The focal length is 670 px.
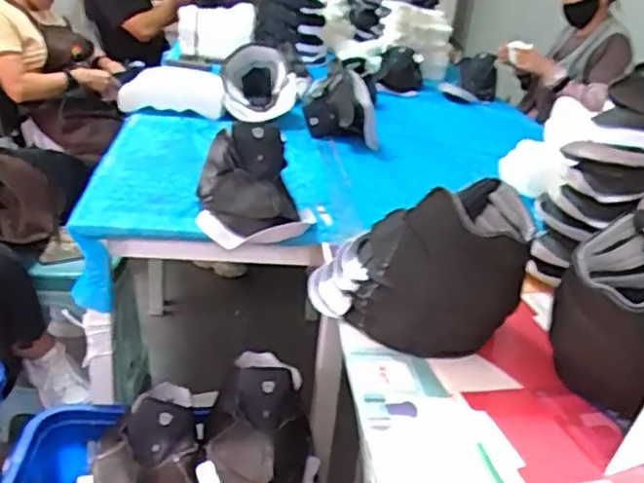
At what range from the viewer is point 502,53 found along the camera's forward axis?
2591 millimetres

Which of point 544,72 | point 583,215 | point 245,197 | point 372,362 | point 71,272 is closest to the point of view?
point 372,362

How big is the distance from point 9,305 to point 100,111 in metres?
1.017

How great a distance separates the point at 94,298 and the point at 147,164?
0.331 metres

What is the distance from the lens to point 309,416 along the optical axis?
1.187m

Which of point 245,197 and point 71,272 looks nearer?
point 245,197

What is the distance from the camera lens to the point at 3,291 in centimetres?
125.7

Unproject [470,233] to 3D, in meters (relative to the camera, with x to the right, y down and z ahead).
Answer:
(0.171, -0.010, 0.777)

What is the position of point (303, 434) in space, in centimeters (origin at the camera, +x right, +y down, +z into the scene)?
(-3.2, 33.2, 115.4)

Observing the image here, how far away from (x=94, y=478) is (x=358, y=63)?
1.408 m

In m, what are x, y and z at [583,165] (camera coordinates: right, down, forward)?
(0.421, -0.123, 1.084)

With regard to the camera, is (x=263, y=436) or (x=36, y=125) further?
(x=36, y=125)

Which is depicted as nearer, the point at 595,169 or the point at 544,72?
the point at 595,169

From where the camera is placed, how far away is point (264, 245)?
44.01 inches

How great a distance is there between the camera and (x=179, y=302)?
7.119 feet

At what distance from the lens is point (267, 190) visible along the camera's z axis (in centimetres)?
115.9

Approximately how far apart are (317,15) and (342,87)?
120.3 cm

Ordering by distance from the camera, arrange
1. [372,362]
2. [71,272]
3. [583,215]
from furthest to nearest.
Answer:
[71,272] > [583,215] > [372,362]

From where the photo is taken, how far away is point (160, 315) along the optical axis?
2186mm

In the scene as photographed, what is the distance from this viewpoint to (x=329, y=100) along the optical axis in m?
1.683

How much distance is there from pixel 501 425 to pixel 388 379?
0.456ft

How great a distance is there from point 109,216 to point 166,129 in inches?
19.91

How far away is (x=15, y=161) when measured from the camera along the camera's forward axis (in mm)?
1760
